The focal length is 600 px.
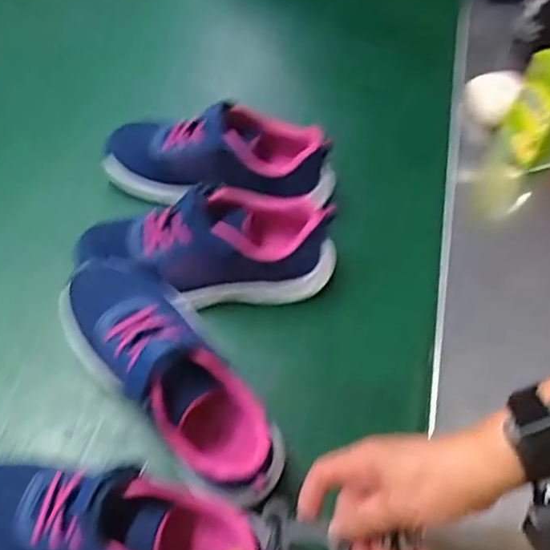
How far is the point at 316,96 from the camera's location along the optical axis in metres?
0.885

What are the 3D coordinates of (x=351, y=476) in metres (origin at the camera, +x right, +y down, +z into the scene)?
(0.050, 0.131, 0.392)

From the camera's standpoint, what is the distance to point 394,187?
2.692 feet

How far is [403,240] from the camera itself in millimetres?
740

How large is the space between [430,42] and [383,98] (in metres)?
0.094

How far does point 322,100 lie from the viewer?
2.896 ft

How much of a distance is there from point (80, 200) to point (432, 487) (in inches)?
23.10

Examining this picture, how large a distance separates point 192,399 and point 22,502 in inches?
5.64

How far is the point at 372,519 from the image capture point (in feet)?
1.255

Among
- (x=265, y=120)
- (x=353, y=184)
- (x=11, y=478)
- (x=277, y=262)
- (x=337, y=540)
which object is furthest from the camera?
(x=353, y=184)

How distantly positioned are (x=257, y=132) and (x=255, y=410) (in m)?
0.310

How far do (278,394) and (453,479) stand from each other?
20.2 cm

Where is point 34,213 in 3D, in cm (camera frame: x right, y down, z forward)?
(-30.7, -7.8, 75.7)

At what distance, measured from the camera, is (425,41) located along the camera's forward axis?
2.815 feet

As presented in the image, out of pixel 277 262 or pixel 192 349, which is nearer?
pixel 192 349

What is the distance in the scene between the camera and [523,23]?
29.86 inches

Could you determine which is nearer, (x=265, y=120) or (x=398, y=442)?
(x=398, y=442)

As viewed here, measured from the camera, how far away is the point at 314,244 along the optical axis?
0.562 metres

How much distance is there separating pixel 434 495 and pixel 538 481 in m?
0.063

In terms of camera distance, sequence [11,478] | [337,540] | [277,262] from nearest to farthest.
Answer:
[337,540] → [11,478] → [277,262]

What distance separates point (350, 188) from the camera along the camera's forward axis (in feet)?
2.553

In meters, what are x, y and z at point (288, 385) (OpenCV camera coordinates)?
(0.012, 0.100, 0.547)
